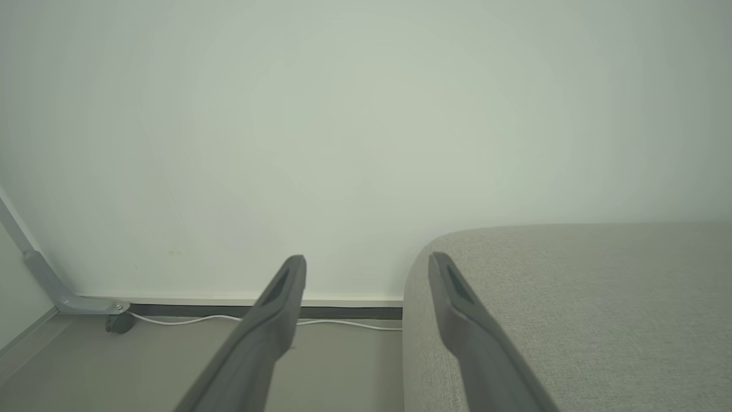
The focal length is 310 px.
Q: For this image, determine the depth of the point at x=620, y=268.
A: 350 mm
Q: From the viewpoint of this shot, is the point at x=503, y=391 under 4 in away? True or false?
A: true
